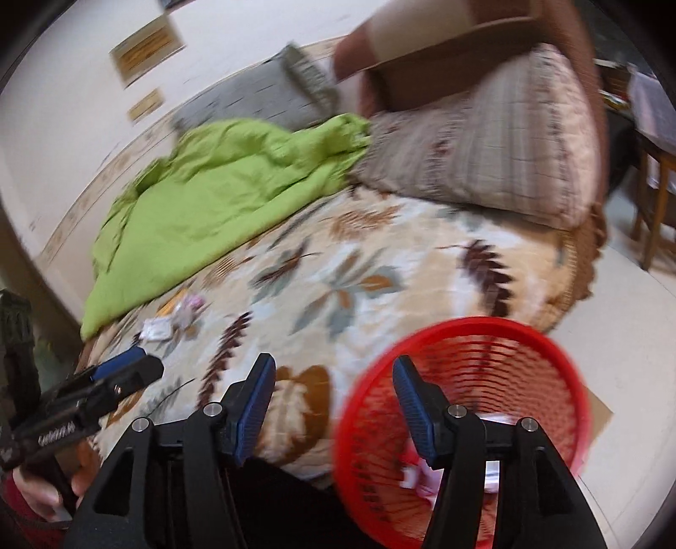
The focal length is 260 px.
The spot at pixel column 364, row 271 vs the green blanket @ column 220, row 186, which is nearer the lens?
Looks like the spot at pixel column 364, row 271.
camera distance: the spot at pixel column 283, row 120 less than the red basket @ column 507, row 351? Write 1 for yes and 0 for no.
0
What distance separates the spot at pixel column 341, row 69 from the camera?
About 29.3 inches from the camera.
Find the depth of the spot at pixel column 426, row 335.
It's about 9.3 inches away.
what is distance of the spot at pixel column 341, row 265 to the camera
Roughly 16.1 inches.
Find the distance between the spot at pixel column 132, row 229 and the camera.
I'd say 27.9 inches.
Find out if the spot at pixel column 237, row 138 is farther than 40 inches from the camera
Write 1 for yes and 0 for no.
0
